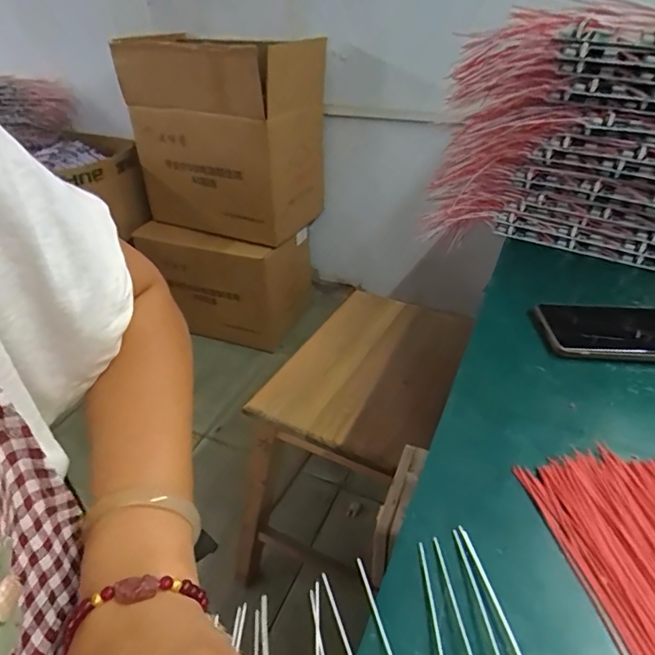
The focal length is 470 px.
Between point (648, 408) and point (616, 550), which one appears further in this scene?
point (648, 408)

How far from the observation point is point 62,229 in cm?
25.8

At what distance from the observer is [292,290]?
1.516m

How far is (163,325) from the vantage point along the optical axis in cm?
34.6

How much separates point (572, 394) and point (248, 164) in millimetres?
1082

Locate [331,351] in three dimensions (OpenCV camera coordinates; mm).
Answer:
(7, 39, 746)

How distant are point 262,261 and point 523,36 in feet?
3.183

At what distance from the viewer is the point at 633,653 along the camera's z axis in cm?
23.7

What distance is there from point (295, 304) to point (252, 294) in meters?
0.146

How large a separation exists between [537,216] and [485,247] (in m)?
0.810

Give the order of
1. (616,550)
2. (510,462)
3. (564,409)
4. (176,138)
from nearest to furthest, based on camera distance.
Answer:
(616,550) < (510,462) < (564,409) < (176,138)

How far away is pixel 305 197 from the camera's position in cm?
143.4

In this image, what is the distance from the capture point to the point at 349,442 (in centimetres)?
61.6

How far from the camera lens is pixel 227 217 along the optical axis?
4.507ft

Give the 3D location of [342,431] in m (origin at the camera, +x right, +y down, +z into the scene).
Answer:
(0.020, 0.138, 0.633)

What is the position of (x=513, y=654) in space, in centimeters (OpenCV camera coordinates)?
(9.1, 16.0, 23.3)

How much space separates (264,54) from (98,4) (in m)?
0.718

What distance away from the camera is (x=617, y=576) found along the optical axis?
10.42 inches

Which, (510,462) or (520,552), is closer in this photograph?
(520,552)

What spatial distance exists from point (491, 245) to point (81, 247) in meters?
1.242

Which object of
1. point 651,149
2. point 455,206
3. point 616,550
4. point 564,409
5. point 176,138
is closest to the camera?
point 616,550

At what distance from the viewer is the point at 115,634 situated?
19.5 centimetres

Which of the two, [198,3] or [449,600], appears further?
[198,3]
